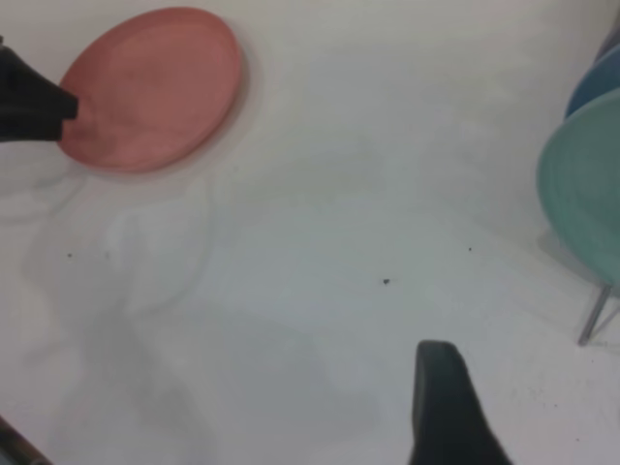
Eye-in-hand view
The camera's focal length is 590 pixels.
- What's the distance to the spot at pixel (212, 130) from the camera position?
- Around 0.547 m.
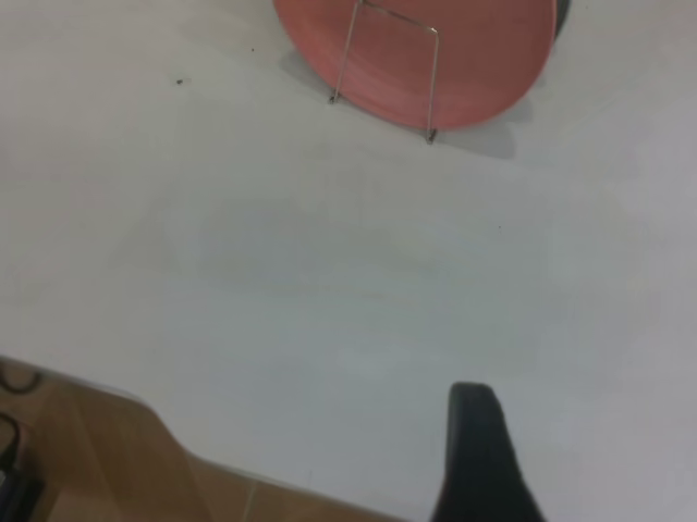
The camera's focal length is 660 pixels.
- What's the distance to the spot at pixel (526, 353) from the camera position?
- Around 0.440 m.
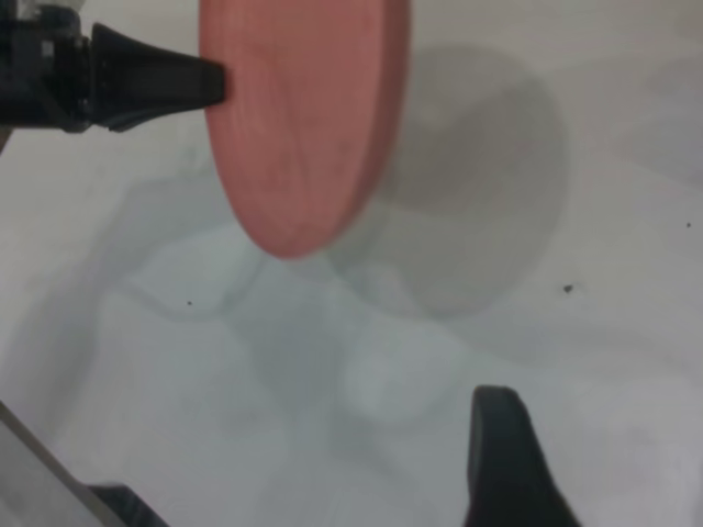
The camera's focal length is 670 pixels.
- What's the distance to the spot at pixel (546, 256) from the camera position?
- Around 0.373 m.
